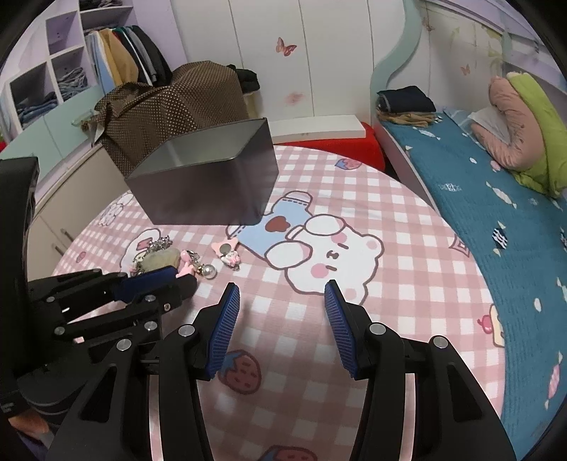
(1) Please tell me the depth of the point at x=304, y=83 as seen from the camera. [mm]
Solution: 1123
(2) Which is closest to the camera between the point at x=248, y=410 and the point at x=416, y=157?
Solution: point at x=248, y=410
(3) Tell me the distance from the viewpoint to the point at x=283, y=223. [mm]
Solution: 195
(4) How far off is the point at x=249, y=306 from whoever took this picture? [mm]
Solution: 146
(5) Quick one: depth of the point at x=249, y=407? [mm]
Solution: 99
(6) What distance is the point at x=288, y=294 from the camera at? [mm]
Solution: 148
